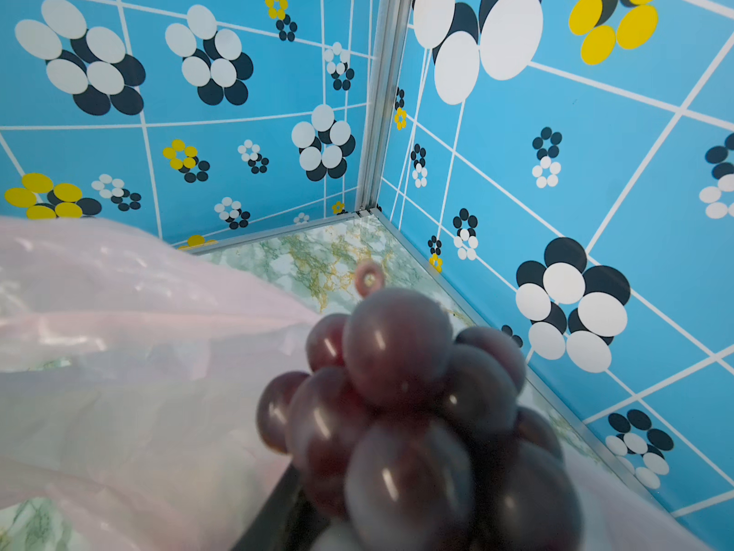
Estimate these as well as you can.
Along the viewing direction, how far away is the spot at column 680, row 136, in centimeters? 28.1 centimeters
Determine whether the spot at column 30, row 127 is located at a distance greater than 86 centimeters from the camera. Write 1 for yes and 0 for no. 0
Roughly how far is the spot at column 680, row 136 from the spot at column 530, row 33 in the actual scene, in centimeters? 19.6 centimeters
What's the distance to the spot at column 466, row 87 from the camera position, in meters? 0.450 meters
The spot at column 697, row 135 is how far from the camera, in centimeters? 27.2 centimeters
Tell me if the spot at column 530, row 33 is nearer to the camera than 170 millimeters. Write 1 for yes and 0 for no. 0
